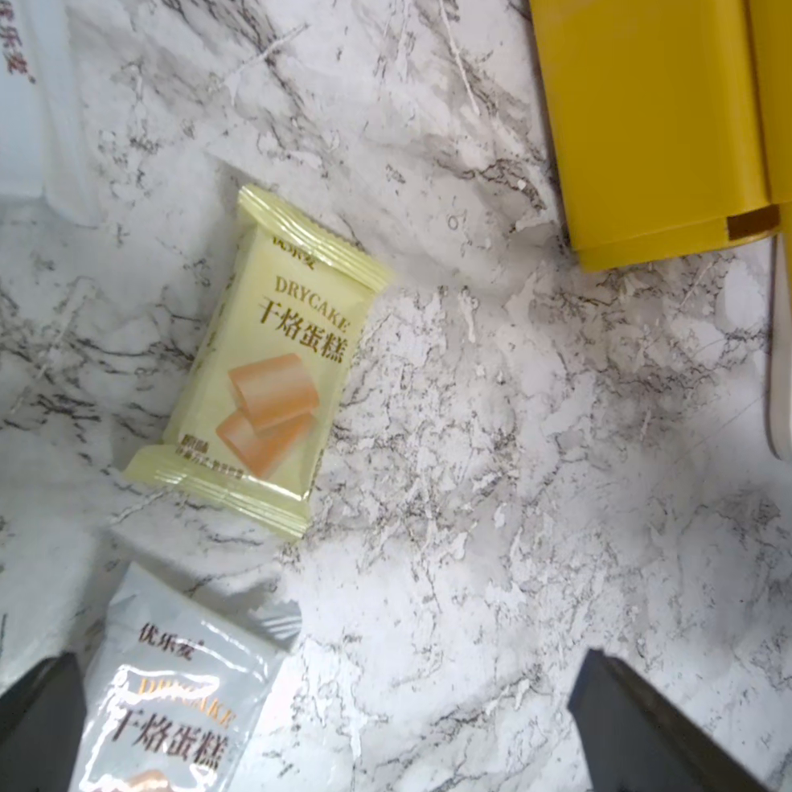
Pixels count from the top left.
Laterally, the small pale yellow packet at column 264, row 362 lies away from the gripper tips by 1.5 centimetres left.
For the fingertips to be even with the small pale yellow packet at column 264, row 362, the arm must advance 6.9 centimetres.
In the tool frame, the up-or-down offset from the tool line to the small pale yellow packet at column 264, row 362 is 2.6 centimetres up.
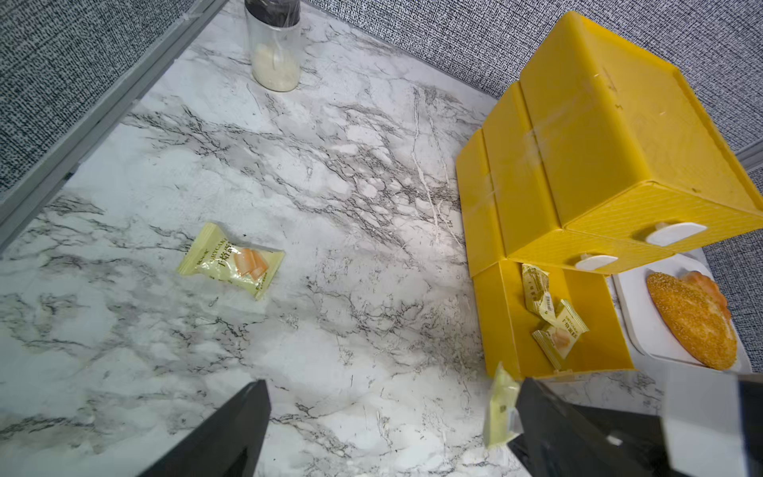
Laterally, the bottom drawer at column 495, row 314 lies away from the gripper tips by 12.6 centimetres right.
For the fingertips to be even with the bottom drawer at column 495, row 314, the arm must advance 18.7 centimetres.
